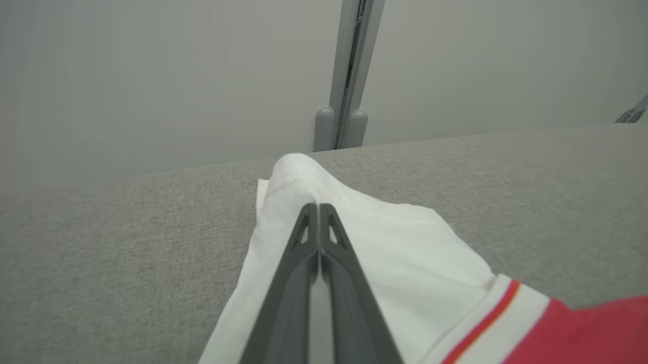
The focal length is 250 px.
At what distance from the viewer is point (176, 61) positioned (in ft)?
1.206

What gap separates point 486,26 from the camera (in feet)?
1.499

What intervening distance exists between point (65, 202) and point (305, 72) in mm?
391

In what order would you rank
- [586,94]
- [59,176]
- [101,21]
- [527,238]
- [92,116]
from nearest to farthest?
[527,238]
[101,21]
[92,116]
[59,176]
[586,94]

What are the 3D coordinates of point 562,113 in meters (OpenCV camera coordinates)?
(0.711, -0.236, 0.719)

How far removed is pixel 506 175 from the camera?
0.209m

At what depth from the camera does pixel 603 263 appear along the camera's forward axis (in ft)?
0.481

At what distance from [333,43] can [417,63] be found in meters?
0.177

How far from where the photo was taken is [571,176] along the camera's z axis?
0.225m

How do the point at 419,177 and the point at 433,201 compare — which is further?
the point at 419,177

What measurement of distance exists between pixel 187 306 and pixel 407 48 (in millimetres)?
509

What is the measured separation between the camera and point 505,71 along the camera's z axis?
0.548m

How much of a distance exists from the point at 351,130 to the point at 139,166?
1.425 feet

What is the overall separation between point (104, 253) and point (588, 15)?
878mm

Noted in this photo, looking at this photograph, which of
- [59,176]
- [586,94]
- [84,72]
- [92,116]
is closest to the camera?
[84,72]

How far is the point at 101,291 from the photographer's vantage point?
0.342 feet

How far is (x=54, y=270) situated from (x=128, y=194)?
0.176 feet

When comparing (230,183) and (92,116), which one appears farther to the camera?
(92,116)

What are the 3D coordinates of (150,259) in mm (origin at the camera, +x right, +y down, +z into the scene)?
(-86, 33, 119)

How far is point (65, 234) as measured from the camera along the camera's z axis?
0.123 metres

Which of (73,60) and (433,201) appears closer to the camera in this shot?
(433,201)

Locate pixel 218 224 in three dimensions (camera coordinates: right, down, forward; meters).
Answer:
(-0.061, 0.019, 0.139)

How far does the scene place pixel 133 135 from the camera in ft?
1.399
